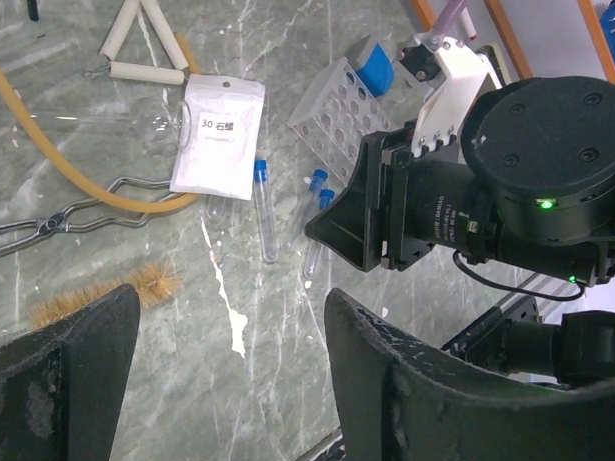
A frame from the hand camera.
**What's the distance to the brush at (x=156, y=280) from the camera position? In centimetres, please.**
Roughly 28.6 cm from the viewpoint.

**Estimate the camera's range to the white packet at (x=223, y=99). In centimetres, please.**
The white packet at (x=223, y=99) sits about 32.3 cm away.

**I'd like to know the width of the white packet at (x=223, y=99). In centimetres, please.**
It's about 5.5 cm across.

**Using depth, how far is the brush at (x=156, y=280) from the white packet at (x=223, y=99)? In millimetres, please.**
Close to 144 mm.

